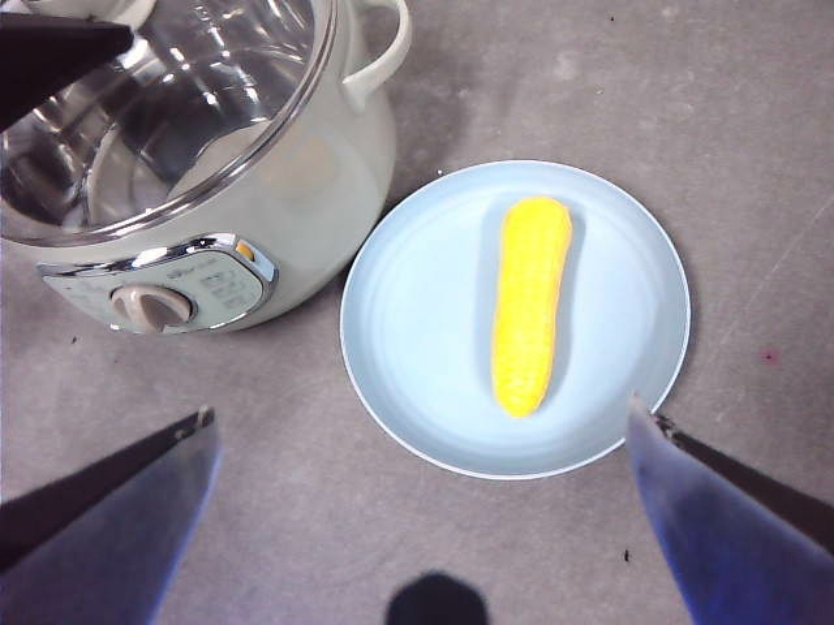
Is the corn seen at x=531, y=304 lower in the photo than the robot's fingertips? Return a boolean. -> false
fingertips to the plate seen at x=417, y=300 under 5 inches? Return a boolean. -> false
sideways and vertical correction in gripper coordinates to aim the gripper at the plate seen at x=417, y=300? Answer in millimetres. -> left by 6 millimetres, down by 58 millimetres
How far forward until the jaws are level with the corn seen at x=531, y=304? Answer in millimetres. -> ~187 millimetres
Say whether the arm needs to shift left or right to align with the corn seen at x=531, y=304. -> right
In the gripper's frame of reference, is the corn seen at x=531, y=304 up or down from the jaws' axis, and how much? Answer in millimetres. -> down by 41 millimetres
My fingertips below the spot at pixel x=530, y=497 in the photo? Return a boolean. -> false
